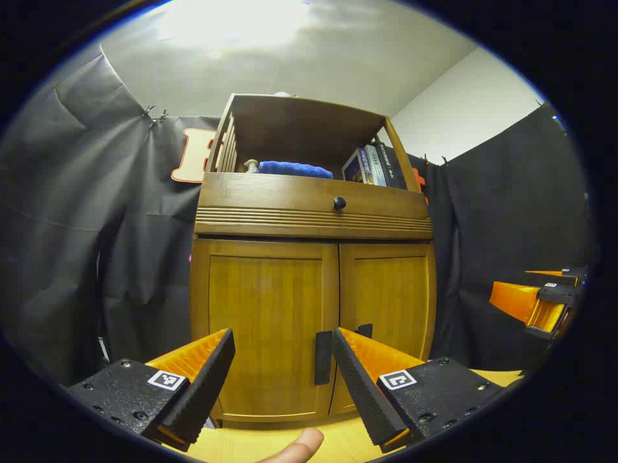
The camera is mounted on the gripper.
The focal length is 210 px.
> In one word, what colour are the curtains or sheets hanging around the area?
Black
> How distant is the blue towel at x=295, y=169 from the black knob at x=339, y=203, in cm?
approximately 14.2 centimetres
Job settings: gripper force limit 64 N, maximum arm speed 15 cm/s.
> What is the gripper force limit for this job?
The gripper force limit for this job is 64 N.
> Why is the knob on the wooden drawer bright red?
The knob on the drawer isn't red; it's black.
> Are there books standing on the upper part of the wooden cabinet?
Yes, a few books are leaning together at the right side of the cabinet's top compartment.
